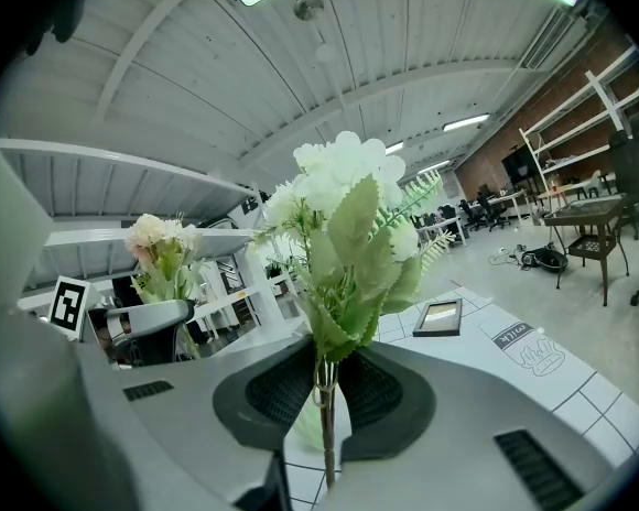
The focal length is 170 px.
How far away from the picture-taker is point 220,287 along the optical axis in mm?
3505

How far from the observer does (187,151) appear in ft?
5.130

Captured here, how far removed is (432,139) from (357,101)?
103.85 inches

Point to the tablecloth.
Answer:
[606, 402]

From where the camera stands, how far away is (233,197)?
1425mm

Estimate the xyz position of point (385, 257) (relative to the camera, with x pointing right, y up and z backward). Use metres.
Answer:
(0.031, -0.001, -0.075)

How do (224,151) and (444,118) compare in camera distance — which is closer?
(224,151)

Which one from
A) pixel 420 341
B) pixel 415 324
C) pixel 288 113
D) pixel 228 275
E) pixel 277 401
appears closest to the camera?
pixel 277 401

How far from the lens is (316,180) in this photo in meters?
0.098

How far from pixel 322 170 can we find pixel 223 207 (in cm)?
175.9

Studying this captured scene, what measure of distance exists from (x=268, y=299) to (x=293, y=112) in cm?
237.7

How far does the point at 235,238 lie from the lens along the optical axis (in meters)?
1.227

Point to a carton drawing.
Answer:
[530, 354]

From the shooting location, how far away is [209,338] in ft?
10.240

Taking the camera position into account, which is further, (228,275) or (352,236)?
(228,275)

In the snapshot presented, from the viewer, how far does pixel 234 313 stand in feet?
11.621

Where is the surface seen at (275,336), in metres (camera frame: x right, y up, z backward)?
(-0.384, -0.707, -1.356)

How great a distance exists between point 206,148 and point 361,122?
7.944 ft

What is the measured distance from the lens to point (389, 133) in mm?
2797
